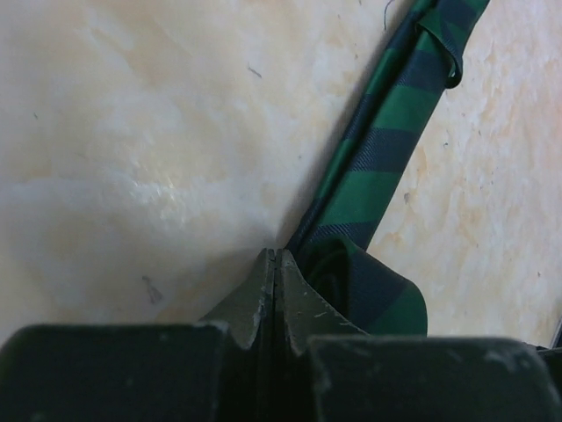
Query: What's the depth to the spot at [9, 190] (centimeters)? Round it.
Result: Approximately 10 centimeters.
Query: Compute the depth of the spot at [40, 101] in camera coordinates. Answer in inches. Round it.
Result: 4 inches, roughly.
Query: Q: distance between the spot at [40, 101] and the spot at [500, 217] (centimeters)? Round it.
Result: I get 32 centimeters.
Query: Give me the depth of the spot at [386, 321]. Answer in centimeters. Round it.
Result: Its depth is about 15 centimeters.
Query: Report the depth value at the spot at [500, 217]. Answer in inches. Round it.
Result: 12 inches.
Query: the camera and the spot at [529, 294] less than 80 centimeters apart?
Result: yes
